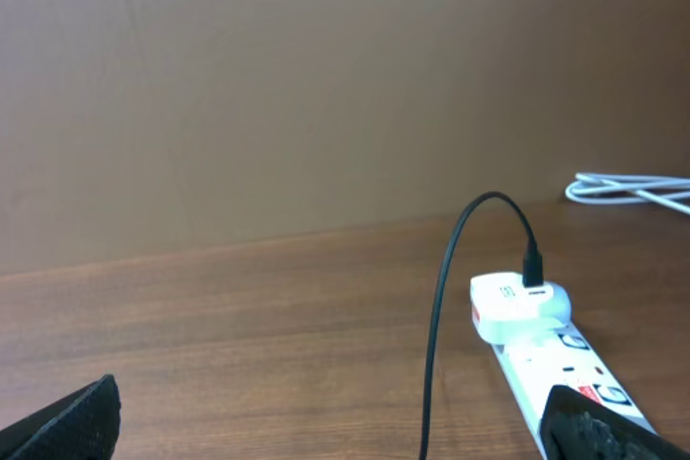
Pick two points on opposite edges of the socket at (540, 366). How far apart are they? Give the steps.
Actual size ≈ 6.9 cm
Edge pixels: (508, 384), (587, 341)
Size in the image = √((587 − 508)² + (384 − 341)²) = 90 px
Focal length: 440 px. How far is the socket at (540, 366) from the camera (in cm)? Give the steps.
Distance from the camera = focal length × actual size / size in the image = 440 × 6.9 / 90 = 33.7 cm
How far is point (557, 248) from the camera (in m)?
0.50
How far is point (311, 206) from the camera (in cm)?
62.2
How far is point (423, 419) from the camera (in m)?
0.31
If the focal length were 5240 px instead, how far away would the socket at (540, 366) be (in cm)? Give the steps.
Distance from the camera = focal length × actual size / size in the image = 5240 × 6.9 / 90 = 401.7 cm
